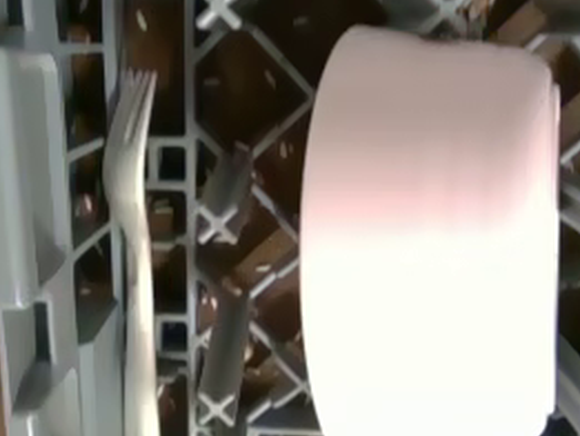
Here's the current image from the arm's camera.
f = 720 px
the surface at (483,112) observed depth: 15.5 centimeters
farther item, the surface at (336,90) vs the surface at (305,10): The surface at (305,10)
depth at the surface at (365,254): 15.0 centimeters
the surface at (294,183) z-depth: 27.2 centimeters
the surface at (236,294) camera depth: 27.2 centimeters
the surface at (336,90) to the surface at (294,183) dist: 11.6 centimeters
